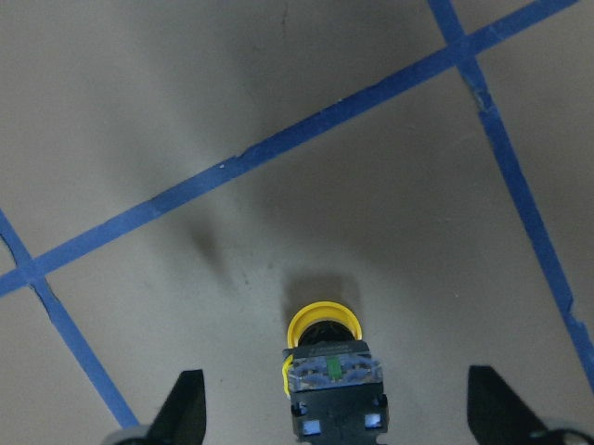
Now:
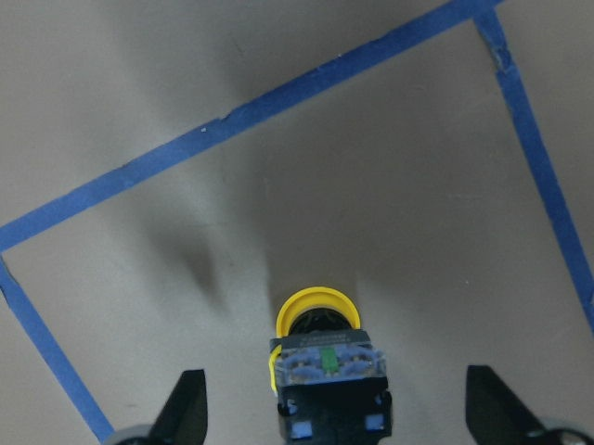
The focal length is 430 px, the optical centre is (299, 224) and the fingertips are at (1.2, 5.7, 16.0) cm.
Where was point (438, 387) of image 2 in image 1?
[433, 389]
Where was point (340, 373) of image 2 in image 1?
[343, 379]
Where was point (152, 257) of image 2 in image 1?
[177, 276]
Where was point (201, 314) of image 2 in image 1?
[221, 326]
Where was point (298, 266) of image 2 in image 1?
[306, 283]
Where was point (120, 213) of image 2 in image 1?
[149, 239]
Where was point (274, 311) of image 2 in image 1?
[285, 323]
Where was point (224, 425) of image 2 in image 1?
[241, 424]
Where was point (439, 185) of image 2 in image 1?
[430, 210]
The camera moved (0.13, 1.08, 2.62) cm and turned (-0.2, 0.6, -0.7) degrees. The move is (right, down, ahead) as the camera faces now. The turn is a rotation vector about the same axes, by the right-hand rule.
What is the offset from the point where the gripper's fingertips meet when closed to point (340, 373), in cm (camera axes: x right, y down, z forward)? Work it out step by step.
Same point in image 1: (343, 379)
Lens distortion: small
Without the rotation = (343, 379) rotated by (0.2, -0.6, 0.7) degrees = (337, 378)
Shift in y = 378 − 373 = 5 px, too small to triangulate
Depth by eye ≈ 13.3 cm
Right of the camera = (x − centre x) × depth ÷ focal length = (340 − 299) × 13.3 ÷ 430 = 1.3 cm
Down from the camera = (y − centre y) × depth ÷ focal length = (373 − 224) × 13.3 ÷ 430 = 4.6 cm
From the fingertips = (right, down, depth) − fingertips = (1.3, 4.6, 13.3) − (1.2, 5.7, 16.0) = (0.1, -1.1, -2.7) cm
Between the fingers? maybe
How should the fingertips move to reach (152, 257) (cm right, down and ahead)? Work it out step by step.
Same point in image 1: (177, 276)
Lens distortion: small
Without the rotation = (177, 276) rotated by (0.2, -0.6, 0.7) degrees = (172, 273)
Shift in x = 172 − 152 = 20 px
Pixels from centre = 172 − 299 = -127 px
Depth = (focal length × move right − pixels from centre × move ahead) ÷ shift = (430 × 0.13 − (-127) × 2.62) ÷ 20 = (55.9 − (-332.74)) ÷ 20 = 388.64 ÷ 20 = 19.4 cm
Right of the camera = (x − centre x) × depth ÷ focal length = (152 − 299) × 19.4 ÷ 430 = -6.6 cm
Down from the camera = (y − centre y) × depth ÷ focal length = (257 − 224) × 19.4 ÷ 430 = 1.5 cm
From the fingertips = (right, down, depth) − fingertips = (-6.6, 1.5, 19.4) − (1.2, 5.7, 16.0) = (-7.8, -4.2, 3.4) cm
Between the fingers? no
